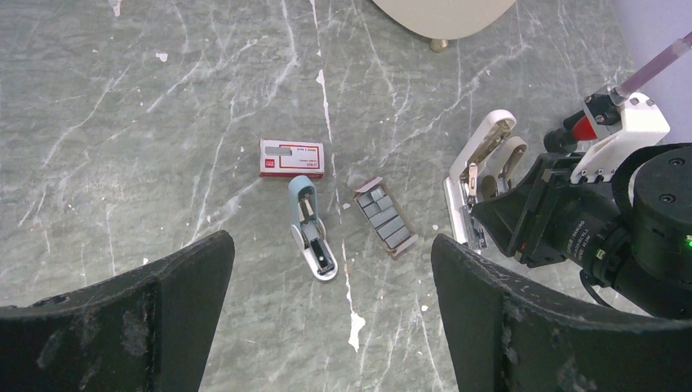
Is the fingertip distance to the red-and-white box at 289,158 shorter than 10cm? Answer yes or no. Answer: no
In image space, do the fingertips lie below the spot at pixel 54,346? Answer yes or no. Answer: no
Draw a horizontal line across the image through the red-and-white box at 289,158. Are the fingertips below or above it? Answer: below
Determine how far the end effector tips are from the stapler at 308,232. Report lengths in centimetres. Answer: approximately 20.9cm
